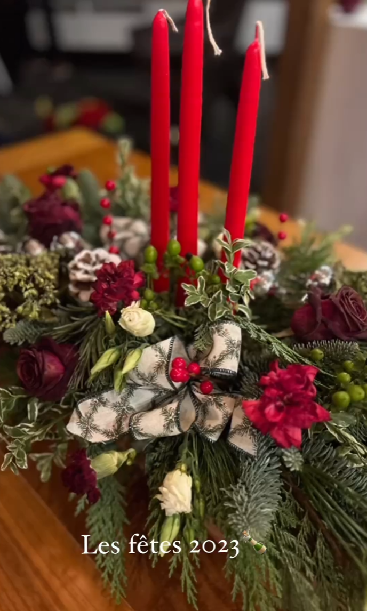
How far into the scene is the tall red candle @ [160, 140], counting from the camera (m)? 0.631 m.
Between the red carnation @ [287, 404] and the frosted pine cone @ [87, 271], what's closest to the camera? The red carnation.
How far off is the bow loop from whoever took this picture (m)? 0.648 m.
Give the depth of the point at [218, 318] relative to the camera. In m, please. 0.614 m.
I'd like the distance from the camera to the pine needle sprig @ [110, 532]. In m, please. 0.626 m.
